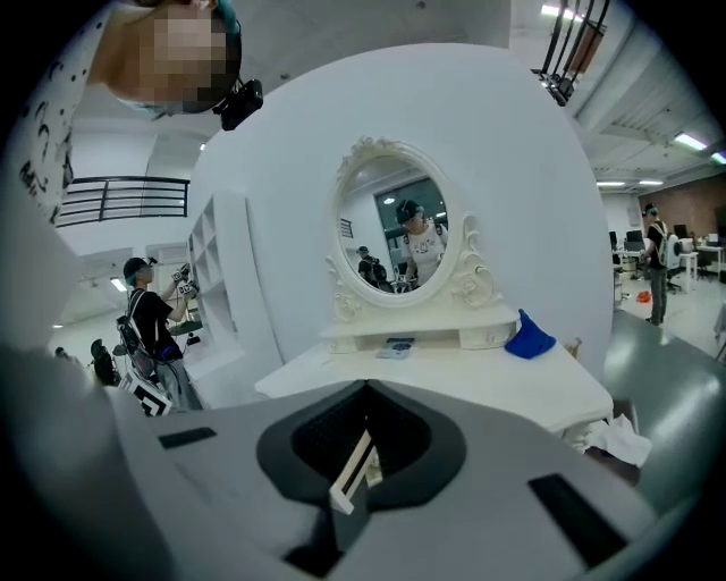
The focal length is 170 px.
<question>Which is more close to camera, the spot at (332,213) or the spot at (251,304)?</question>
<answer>The spot at (332,213).</answer>
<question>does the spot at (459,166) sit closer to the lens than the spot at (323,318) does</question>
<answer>Yes.</answer>
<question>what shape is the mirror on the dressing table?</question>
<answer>Oval, taller than wide</answer>
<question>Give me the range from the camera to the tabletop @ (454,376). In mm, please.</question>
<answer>382 millimetres.</answer>
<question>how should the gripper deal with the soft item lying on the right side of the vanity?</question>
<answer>Pinch a raised fold from above and lift slowly so it doesn't drag on the vanity.</answer>
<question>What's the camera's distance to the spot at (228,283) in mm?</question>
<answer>913 millimetres.</answer>
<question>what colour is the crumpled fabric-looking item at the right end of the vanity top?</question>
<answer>It's bright blue.</answer>
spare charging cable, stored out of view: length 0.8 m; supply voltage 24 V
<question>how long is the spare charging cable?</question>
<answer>The spare charging cable is 0.8 m long.</answer>
